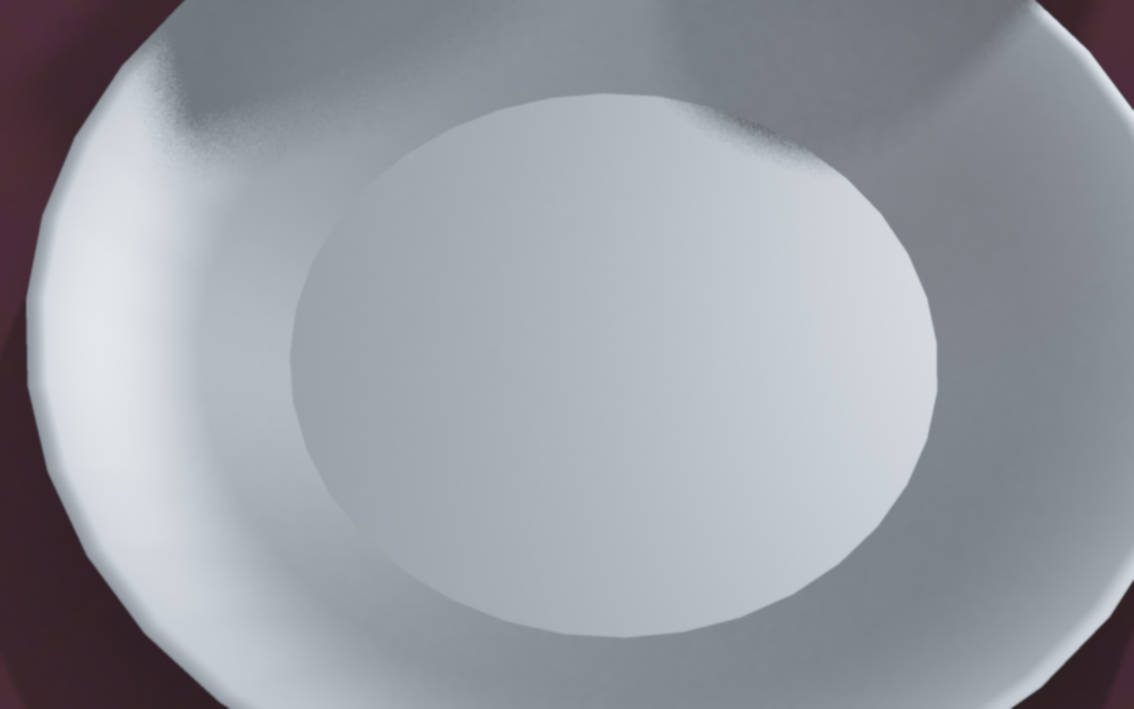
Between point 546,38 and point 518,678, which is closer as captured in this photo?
point 518,678

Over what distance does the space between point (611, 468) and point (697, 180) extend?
58 mm

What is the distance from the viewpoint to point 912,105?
1.684ft

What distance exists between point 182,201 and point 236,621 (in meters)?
0.08

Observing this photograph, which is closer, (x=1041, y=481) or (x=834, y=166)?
(x=1041, y=481)

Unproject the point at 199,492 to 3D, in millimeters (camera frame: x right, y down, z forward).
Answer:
(-56, 21, 469)

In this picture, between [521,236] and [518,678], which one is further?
[521,236]

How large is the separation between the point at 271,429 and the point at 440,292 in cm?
3.8

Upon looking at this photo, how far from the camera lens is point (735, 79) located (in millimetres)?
522

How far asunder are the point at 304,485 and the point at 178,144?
64mm

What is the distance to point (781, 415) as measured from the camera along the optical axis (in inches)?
19.20

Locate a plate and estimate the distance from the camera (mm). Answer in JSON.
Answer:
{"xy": [599, 351], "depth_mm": 494}

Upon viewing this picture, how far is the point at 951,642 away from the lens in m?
0.45

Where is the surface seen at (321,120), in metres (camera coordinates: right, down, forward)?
(-0.041, -0.039, 0.513)

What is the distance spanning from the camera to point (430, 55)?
0.52m

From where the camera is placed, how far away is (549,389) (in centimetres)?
49.0

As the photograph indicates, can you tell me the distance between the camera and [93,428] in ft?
1.54

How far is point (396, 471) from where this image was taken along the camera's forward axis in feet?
1.58
